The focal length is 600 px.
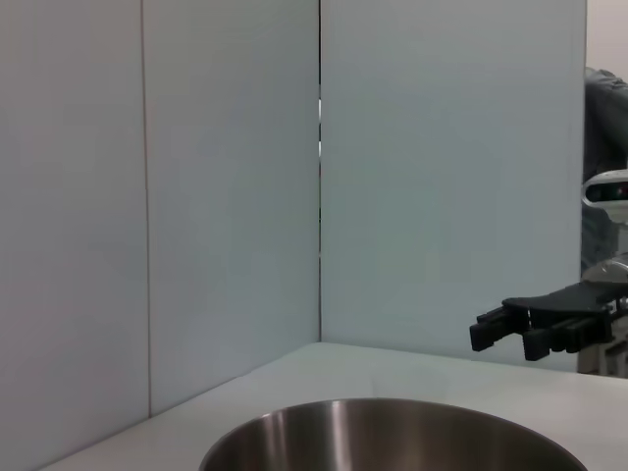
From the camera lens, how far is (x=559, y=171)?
81.2 cm

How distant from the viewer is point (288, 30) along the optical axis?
0.893 metres

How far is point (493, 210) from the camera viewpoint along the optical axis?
2.810 ft

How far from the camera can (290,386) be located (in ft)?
2.497

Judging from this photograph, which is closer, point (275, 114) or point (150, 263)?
point (150, 263)

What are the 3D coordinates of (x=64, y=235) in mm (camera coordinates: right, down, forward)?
(-225, -3, 558)

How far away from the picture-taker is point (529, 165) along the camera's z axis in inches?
32.69

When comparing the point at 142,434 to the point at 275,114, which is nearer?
the point at 142,434

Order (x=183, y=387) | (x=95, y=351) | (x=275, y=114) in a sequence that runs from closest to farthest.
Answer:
1. (x=95, y=351)
2. (x=183, y=387)
3. (x=275, y=114)

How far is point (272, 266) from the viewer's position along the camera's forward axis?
34.30 inches

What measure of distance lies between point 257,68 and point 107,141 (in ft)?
0.970

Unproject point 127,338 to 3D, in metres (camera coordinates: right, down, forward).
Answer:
(-0.189, 0.105, 0.630)

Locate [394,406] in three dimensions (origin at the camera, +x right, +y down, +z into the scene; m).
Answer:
(0.063, 0.121, 0.430)

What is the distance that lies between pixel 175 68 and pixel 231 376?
394mm

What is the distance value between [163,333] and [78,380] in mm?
119

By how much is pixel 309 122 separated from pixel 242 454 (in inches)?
25.84

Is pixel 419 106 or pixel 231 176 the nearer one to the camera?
pixel 231 176

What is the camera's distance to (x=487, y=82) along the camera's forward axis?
0.850 metres

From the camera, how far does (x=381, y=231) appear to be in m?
0.942

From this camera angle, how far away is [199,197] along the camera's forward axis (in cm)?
72.4

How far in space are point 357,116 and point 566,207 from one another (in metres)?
0.339

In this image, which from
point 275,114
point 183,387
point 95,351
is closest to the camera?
point 95,351

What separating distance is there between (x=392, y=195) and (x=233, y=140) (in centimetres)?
28.1
